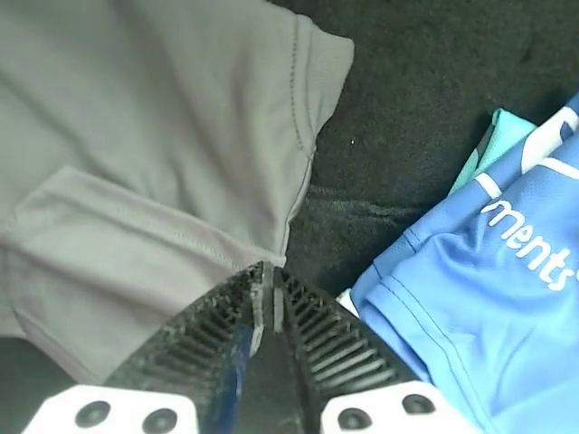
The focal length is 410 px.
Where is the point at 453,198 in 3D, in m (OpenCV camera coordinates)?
(0.089, -0.007, 0.220)

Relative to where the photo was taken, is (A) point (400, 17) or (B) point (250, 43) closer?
(B) point (250, 43)

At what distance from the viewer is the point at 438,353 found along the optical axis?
0.20m

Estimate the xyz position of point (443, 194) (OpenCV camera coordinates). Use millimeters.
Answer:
(90, -10, 234)

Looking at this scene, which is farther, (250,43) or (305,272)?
(305,272)

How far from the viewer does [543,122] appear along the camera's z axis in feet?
0.74

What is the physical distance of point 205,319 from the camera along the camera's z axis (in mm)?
88

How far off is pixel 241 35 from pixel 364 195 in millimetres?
111

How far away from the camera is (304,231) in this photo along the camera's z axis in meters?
0.23

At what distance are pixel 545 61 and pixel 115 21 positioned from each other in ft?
0.70

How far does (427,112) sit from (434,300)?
0.325 feet

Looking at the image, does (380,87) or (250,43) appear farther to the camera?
(380,87)

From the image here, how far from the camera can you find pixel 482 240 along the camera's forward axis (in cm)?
20.7

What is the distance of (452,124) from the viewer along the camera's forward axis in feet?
0.73

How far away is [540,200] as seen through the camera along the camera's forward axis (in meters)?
0.20

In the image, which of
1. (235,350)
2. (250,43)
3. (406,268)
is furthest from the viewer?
(406,268)

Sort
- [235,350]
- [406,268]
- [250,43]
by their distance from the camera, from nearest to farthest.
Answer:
[235,350] < [250,43] < [406,268]

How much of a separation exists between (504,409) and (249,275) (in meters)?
0.19

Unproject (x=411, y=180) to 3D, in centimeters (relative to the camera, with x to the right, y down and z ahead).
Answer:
(7.0, -1.8, 23.0)

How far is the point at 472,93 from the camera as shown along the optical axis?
22.1 cm

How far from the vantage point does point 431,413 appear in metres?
0.06

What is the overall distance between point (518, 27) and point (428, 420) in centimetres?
21.9

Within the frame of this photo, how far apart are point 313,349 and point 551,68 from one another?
0.726 ft
